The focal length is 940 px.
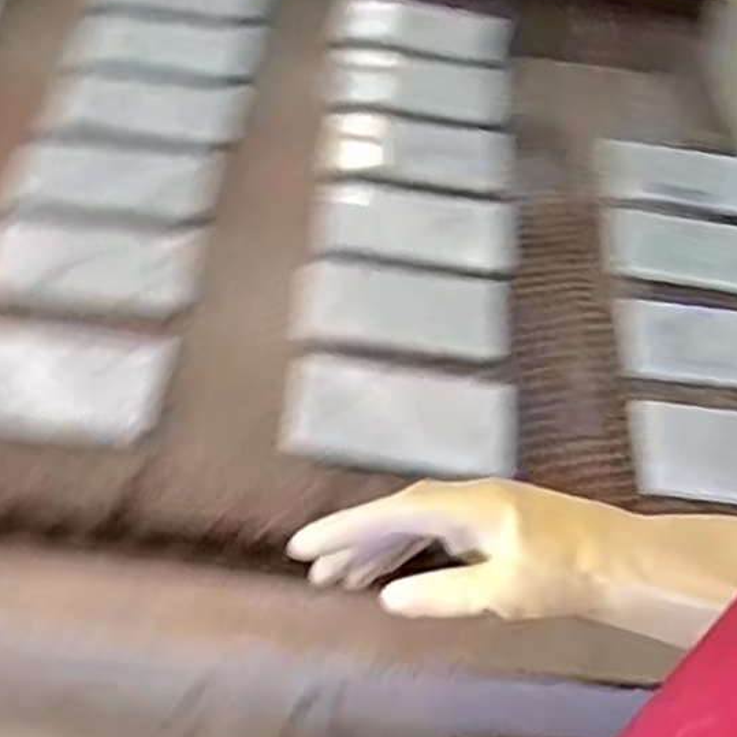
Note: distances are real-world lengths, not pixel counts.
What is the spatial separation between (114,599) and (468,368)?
331mm

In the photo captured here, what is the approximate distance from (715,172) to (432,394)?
0.60 m

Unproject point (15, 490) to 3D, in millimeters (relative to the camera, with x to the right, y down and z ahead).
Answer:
(-241, 83, 652)

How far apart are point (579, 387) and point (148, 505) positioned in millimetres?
355

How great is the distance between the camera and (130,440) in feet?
2.24

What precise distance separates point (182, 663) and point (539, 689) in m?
0.23

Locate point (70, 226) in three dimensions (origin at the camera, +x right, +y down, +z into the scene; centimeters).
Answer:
(-26.2, -12.5, 83.1)

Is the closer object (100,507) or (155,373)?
(100,507)

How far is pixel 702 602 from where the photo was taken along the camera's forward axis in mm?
460

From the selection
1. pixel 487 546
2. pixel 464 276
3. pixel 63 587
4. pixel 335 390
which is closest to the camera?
pixel 487 546

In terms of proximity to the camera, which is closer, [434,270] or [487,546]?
[487,546]

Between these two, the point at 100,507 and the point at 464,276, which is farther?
the point at 464,276

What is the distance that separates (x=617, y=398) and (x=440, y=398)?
15.6 centimetres

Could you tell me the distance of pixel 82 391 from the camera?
0.71 metres

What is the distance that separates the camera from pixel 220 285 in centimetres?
80.8

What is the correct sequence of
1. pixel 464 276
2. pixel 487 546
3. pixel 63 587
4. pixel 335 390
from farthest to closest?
pixel 464 276, pixel 335 390, pixel 63 587, pixel 487 546

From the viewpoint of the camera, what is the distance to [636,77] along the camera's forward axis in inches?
67.01

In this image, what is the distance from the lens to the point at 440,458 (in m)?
0.70

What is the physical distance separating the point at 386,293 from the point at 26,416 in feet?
1.02

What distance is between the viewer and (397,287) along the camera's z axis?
82.5 centimetres

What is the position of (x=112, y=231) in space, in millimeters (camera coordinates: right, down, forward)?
(-223, -119, 823)

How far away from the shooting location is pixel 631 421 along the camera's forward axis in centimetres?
76.1

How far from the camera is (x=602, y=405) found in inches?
30.01
